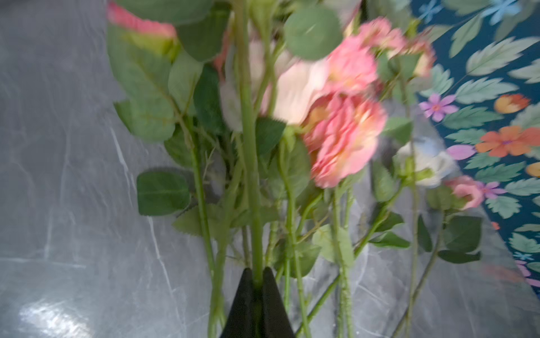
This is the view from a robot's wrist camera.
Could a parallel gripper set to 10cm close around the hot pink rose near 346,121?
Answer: yes
